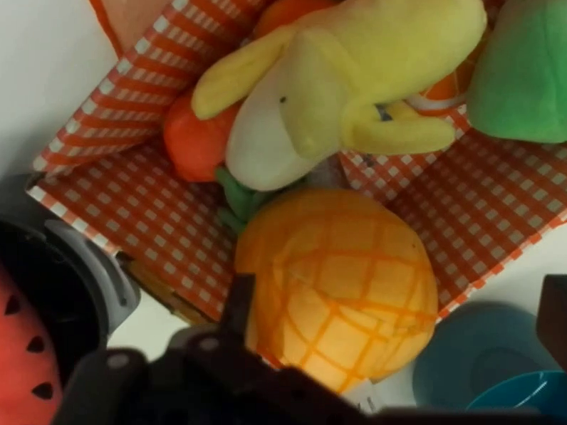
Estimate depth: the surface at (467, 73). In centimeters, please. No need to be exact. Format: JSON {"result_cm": 25}
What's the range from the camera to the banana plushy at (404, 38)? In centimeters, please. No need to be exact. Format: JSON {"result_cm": 20}
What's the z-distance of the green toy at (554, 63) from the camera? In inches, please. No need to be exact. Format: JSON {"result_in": 8}
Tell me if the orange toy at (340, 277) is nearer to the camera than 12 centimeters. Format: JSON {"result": false}
